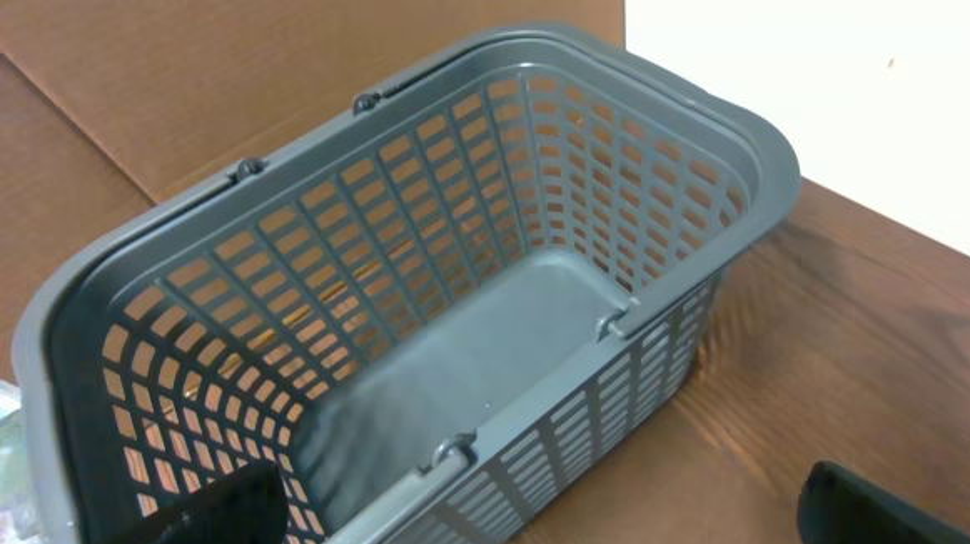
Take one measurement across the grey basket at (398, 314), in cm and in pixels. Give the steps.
True span ≈ 42.1 cm
Edges: (49, 538), (779, 133)
Span in the image = √((779 - 49)² + (538 - 133)²) = 835 px
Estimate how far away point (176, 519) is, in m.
0.072
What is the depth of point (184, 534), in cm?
7.2
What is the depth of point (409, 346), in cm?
58.0
